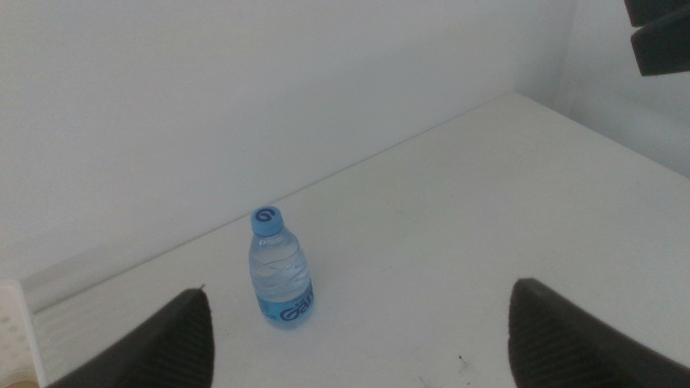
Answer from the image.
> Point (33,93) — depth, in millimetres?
492mm
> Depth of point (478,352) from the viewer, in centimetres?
53.7cm
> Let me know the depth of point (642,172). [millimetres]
725mm
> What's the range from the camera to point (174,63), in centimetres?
55.3cm
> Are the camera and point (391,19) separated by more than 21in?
yes
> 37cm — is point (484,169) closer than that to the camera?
no
